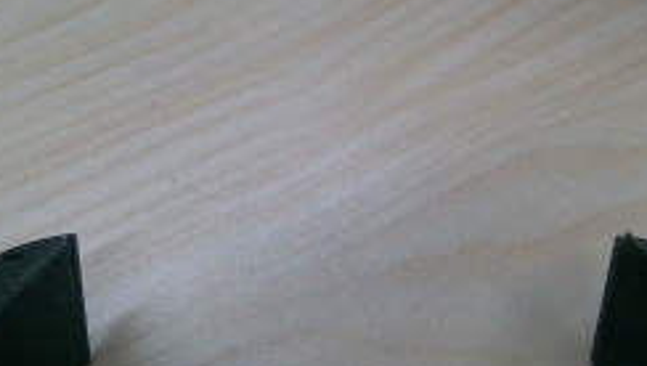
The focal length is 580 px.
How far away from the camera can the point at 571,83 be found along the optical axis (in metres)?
0.133

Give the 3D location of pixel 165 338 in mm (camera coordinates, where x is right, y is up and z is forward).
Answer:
(-29, -28, 101)

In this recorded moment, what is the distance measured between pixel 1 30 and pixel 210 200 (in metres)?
0.072

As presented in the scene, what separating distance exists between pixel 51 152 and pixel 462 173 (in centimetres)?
8.6

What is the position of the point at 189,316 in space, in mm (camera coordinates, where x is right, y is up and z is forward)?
(-25, -25, 103)

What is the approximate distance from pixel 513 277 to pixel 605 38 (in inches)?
2.65

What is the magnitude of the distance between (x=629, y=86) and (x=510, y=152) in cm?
3.4

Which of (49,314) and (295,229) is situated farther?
(295,229)

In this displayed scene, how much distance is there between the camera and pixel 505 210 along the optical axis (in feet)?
0.380

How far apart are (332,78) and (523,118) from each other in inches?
1.66

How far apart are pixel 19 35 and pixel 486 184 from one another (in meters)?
0.113

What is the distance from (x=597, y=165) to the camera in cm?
12.2

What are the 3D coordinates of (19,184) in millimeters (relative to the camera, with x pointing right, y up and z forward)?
(-63, 0, 116)

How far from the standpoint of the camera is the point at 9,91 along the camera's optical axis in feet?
0.420

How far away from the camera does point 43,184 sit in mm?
116

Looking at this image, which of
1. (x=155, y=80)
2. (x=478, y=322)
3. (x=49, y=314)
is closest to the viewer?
(x=49, y=314)

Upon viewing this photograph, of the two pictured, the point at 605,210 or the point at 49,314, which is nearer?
the point at 49,314

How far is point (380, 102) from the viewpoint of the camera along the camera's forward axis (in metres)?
0.129

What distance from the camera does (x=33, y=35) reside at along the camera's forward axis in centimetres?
13.7

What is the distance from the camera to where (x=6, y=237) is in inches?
4.32

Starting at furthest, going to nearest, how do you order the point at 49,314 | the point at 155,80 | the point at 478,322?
the point at 155,80 → the point at 478,322 → the point at 49,314

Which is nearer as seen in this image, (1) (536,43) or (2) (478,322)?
(2) (478,322)

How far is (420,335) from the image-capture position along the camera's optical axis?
102mm
